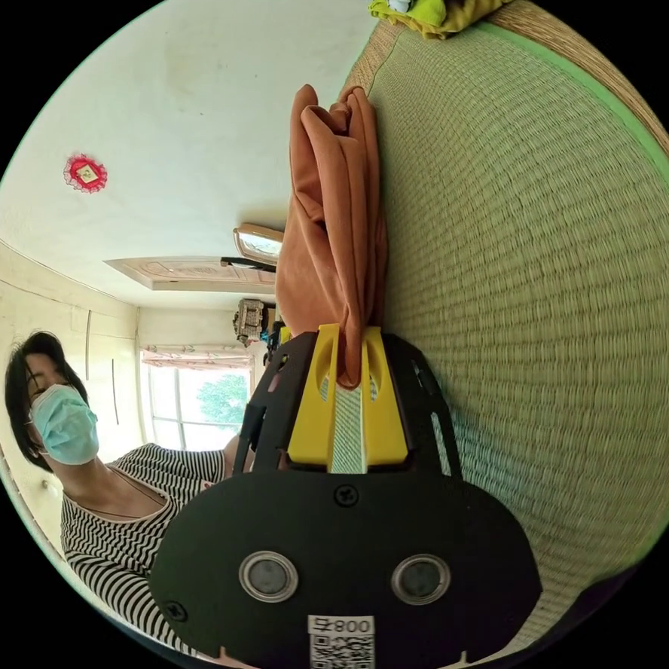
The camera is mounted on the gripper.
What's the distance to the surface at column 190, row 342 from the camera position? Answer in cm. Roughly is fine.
Approx. 294 cm
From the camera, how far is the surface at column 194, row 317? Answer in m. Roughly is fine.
Approx. 2.95 m
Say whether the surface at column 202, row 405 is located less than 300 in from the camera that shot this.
Yes
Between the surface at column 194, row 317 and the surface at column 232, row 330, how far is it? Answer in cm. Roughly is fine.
Approx. 67 cm
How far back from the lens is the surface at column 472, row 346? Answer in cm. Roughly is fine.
Approx. 9 cm
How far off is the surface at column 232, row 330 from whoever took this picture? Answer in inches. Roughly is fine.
Approx. 122 in
